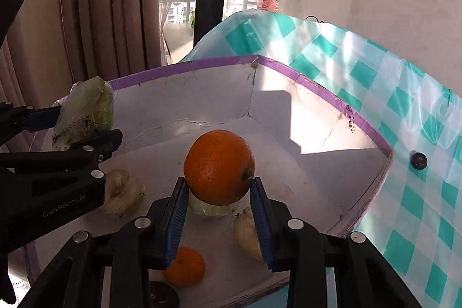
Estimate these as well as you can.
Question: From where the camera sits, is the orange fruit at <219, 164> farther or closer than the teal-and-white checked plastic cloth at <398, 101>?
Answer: closer

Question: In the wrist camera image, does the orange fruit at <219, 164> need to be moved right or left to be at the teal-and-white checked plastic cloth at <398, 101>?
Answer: right

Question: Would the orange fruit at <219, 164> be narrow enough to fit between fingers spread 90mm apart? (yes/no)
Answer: Yes.

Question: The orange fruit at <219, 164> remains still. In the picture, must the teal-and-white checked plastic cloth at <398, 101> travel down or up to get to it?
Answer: down

